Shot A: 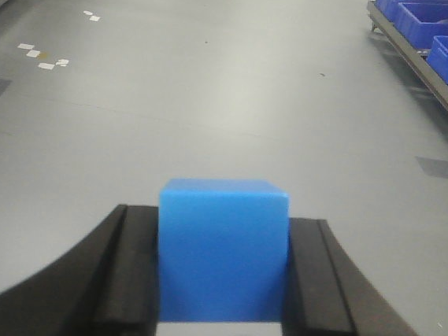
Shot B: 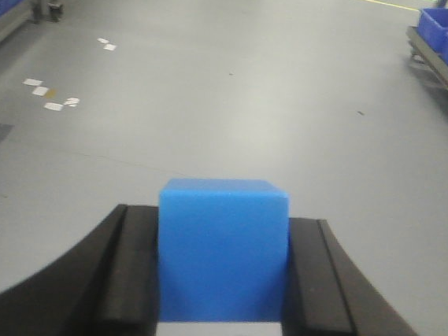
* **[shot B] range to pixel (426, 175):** 1.7 metres
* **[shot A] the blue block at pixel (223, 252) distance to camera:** 0.1 metres
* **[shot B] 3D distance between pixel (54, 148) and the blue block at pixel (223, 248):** 1.5 metres
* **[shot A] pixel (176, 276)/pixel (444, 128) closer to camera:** pixel (176, 276)
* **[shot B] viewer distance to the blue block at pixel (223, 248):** 0.1 metres
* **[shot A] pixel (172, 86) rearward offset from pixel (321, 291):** 1.8 metres
